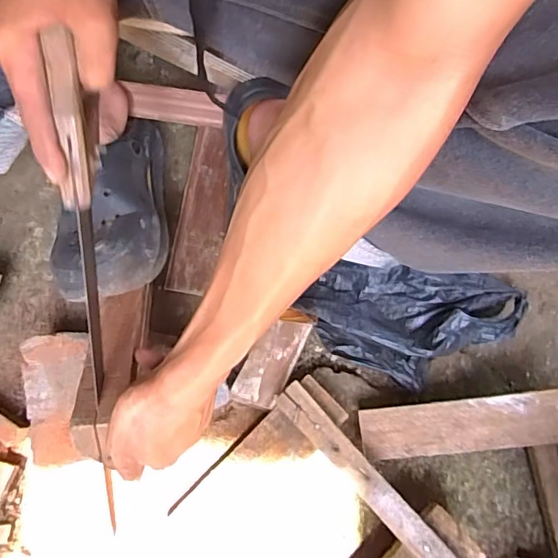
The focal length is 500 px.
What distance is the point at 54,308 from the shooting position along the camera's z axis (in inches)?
24.31

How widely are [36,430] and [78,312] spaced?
0.149 m

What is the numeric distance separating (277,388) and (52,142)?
37.3 cm

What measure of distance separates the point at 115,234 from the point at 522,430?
0.453 metres

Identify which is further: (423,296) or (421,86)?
(423,296)

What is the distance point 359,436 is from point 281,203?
39.0 centimetres

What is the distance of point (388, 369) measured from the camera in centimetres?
60.7

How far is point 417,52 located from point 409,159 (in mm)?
50

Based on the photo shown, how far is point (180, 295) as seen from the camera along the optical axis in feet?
2.051

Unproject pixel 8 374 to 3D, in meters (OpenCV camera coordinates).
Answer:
(-0.317, 0.109, 0.600)

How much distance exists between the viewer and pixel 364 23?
210 mm

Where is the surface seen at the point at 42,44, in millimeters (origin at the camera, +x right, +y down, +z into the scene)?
(-145, -144, 293)

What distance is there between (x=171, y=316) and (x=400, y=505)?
0.319 meters

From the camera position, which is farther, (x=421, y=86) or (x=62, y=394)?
(x=62, y=394)

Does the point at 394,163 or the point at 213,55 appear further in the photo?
the point at 213,55

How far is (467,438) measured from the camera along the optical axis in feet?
1.795

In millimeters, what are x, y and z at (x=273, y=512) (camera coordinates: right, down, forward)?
(-7, 250, 575)

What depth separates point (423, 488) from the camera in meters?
0.581

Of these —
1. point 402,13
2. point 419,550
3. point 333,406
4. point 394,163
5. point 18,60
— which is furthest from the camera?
point 333,406

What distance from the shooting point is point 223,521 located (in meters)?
0.573

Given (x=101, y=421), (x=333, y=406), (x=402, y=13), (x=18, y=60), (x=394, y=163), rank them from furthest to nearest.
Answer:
1. (x=333, y=406)
2. (x=101, y=421)
3. (x=18, y=60)
4. (x=394, y=163)
5. (x=402, y=13)

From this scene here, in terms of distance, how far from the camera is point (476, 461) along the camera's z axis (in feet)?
1.980

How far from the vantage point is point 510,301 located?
0.623 meters
